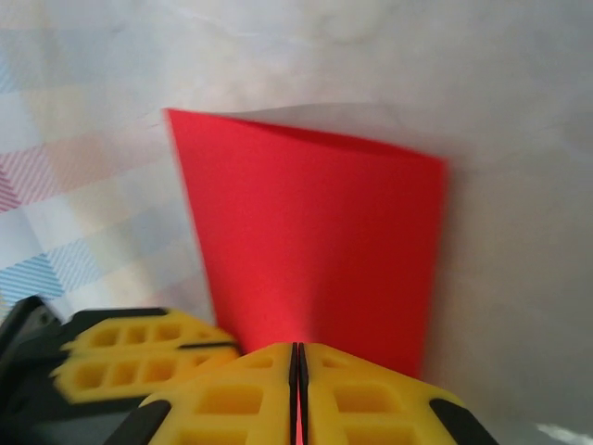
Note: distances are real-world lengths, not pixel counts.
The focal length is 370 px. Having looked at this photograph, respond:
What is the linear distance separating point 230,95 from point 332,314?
62mm

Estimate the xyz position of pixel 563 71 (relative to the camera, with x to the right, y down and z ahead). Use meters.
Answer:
(0.033, -0.018, 0.044)

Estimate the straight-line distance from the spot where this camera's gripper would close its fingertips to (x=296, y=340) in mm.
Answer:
23

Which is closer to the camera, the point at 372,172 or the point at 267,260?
the point at 372,172

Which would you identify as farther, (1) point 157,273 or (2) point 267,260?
(1) point 157,273

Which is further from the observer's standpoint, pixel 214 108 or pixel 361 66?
pixel 214 108

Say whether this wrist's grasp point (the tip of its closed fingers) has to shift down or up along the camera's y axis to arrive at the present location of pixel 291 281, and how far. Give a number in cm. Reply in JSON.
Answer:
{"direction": "up", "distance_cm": 1.9}

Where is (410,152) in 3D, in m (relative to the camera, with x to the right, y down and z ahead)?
(0.020, -0.012, 0.062)

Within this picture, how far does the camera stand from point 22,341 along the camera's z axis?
147 millimetres

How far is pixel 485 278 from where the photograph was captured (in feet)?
0.203

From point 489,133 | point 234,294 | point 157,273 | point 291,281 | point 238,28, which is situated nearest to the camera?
point 489,133

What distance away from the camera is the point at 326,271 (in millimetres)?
91

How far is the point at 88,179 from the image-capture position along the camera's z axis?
217 millimetres

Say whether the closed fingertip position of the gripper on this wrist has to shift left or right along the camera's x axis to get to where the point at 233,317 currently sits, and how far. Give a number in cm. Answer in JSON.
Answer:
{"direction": "left", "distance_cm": 2.4}

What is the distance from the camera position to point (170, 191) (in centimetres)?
14.0

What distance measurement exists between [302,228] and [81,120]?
153 millimetres

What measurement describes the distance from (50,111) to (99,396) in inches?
7.04

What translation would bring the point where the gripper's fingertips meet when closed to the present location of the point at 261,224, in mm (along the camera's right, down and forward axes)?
(-10, -35, 11)

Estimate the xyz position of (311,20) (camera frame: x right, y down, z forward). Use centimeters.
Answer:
(0.4, -3.7, 6.6)

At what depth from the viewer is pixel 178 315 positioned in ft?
0.521

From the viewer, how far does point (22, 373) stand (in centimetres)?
13.4

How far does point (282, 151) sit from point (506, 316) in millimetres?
55

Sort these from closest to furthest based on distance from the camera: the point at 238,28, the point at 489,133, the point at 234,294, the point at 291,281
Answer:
the point at 489,133
the point at 238,28
the point at 291,281
the point at 234,294

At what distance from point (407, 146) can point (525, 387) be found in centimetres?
4.8

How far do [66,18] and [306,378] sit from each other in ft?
0.538

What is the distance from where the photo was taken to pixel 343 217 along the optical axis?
3.12 inches

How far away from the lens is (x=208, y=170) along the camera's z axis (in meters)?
0.112
